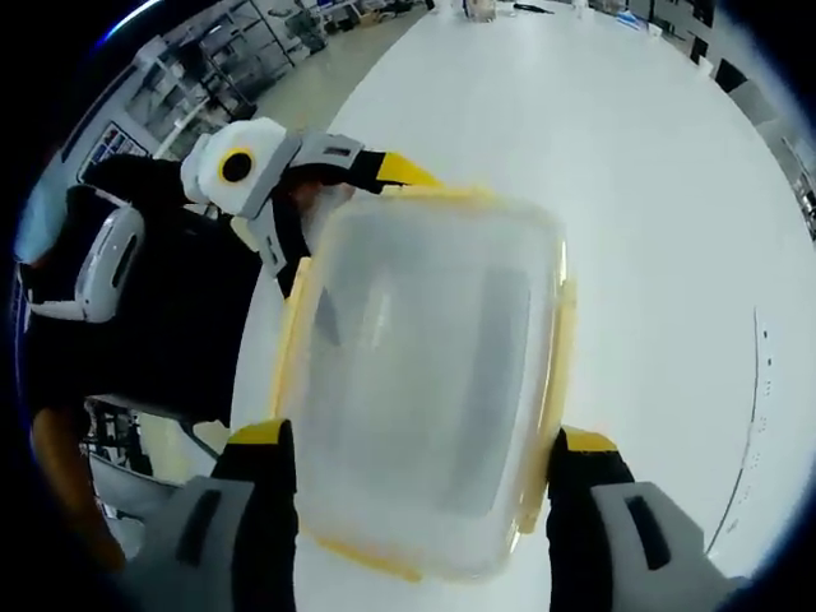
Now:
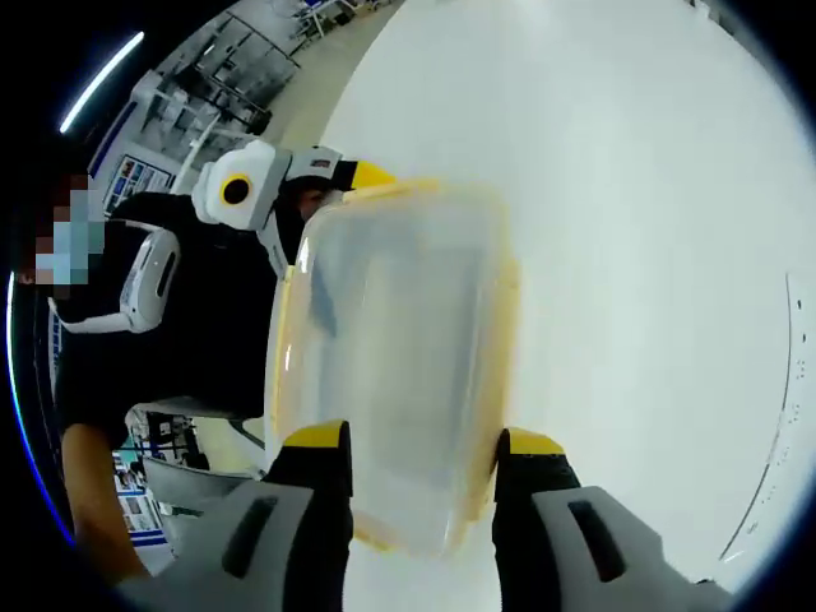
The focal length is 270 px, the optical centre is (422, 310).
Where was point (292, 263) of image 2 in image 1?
[305, 257]
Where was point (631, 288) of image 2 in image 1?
[635, 315]
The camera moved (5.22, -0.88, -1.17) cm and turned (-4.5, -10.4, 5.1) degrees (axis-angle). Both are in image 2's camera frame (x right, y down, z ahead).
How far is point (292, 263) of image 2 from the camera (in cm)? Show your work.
In image 1: (305, 257)
Lens distortion: too large to triangulate
Estimated depth ≈ 21.3 cm
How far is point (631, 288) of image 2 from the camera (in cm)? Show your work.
In image 1: (635, 315)
Lens distortion: too large to triangulate
Estimated depth ≈ 14.4 cm
